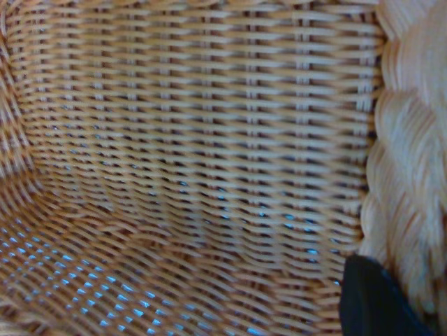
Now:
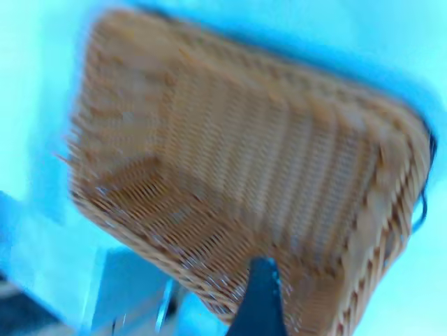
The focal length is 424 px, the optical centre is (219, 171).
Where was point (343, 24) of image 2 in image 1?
out of view
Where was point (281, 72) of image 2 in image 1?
out of view
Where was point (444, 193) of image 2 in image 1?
out of view
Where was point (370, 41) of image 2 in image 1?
out of view
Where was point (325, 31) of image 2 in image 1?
out of view
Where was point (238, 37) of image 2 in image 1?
out of view
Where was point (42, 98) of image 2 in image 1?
out of view
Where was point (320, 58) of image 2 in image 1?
out of view
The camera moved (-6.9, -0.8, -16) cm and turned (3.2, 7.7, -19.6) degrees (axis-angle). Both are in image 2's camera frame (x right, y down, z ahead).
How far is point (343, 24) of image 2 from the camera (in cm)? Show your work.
Same point in image 1: out of view, so can't triangulate
Depth ≈ 41.1 cm
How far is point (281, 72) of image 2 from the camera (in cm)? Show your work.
Same point in image 1: out of view, so can't triangulate
Depth ≈ 36.1 cm
